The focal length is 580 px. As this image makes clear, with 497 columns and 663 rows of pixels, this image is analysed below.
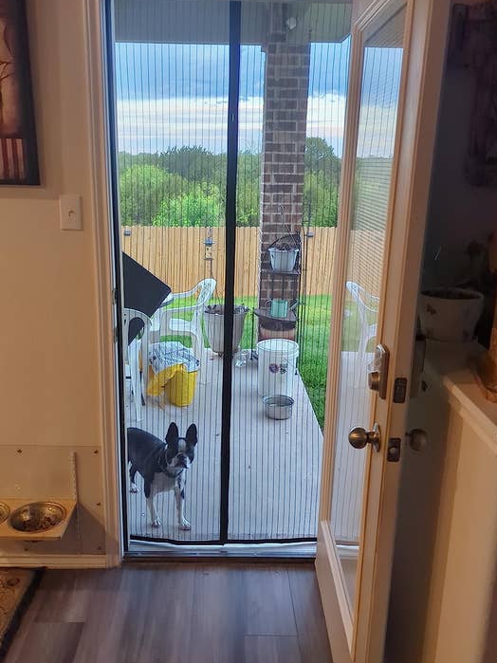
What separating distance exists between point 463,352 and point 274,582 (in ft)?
4.18

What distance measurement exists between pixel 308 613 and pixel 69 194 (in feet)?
5.36

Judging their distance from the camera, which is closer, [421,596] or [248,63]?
[421,596]

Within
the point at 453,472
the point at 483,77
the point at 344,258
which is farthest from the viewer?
the point at 344,258

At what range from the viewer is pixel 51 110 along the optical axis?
1.80 m

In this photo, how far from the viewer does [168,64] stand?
1.90m

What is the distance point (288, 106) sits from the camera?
77.4 inches

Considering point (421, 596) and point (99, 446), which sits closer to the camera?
point (421, 596)

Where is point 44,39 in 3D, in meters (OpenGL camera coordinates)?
(-0.62, 0.89, -1.75)

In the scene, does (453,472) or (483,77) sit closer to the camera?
(453,472)

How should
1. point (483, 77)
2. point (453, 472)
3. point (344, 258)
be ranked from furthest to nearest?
point (344, 258), point (483, 77), point (453, 472)

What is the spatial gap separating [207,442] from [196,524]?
356 millimetres

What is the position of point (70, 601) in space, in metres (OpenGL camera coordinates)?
(-0.63, -0.95, -2.06)

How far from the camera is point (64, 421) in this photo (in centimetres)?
210

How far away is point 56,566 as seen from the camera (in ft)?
7.26

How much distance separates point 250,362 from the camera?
2.22 metres

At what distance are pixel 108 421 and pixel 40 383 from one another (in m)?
0.28

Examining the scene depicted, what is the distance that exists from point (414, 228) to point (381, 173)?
1.15 feet

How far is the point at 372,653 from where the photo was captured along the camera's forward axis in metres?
1.39

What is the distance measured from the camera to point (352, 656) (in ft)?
5.04

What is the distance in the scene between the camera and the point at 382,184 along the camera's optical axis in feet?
4.64

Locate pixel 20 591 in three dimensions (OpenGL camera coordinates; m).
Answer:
(-0.81, -0.92, -2.06)

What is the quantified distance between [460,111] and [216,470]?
1569 mm
